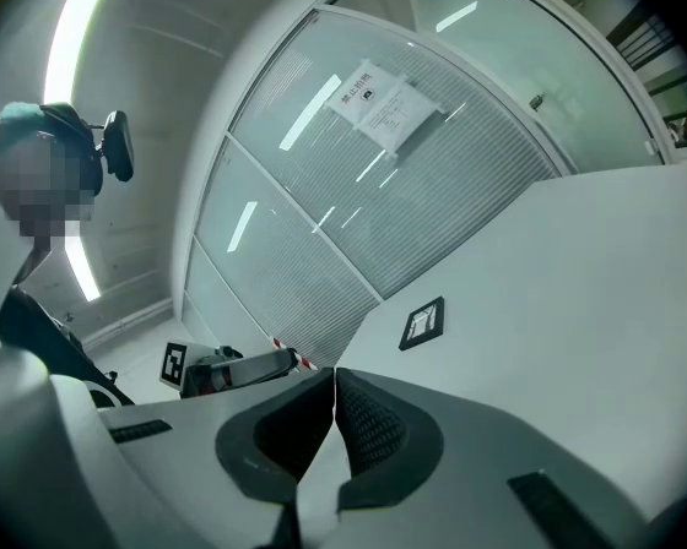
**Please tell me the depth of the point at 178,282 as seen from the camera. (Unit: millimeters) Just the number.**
2157

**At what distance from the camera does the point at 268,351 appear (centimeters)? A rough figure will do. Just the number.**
164

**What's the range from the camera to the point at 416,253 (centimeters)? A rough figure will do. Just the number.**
87

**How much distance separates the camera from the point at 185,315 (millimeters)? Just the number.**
2442

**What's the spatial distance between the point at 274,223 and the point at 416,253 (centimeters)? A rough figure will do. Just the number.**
88

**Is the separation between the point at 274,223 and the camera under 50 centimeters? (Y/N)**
N

